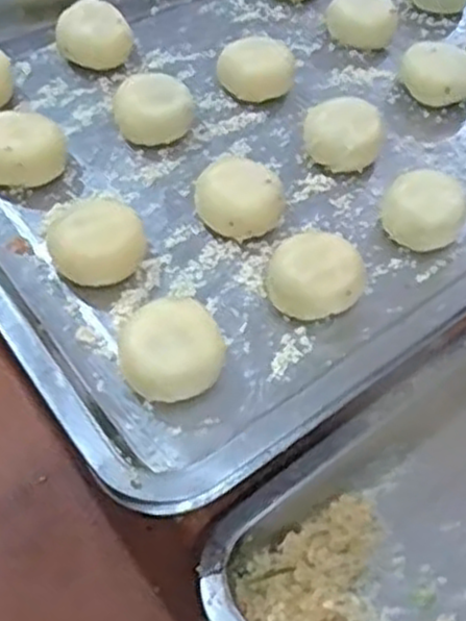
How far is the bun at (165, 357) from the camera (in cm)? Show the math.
Edges: (117, 350), (226, 350)
True span ≈ 5.5 cm
Span in pixels = 226 − 117 = 109 px
Focal length ≈ 780 px
Distance from the camera = focal length × true span / span in pixels = 780 × 5.5 / 109 = 39.4 cm
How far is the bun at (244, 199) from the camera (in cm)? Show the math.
Edges: (194, 199), (284, 199)
True span ≈ 5.4 cm
Span in pixels = 284 − 194 = 90 px
Distance from the camera = focal length × true span / span in pixels = 780 × 5.4 / 90 = 46.8 cm
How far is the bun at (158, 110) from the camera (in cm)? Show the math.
Edges: (112, 110), (195, 110)
True span ≈ 5.3 cm
Span in pixels = 195 − 112 = 83 px
Distance from the camera = focal length × true span / span in pixels = 780 × 5.3 / 83 = 49.8 cm
